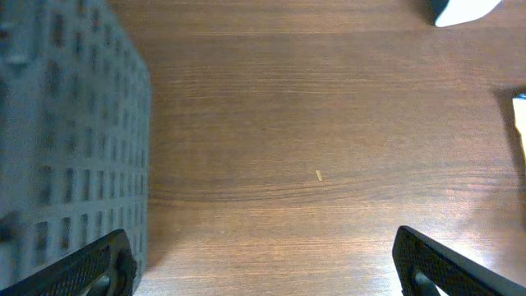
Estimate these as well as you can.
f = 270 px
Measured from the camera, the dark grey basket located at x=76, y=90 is 213 mm away.
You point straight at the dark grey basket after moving 152 mm to the left and 21 mm up.
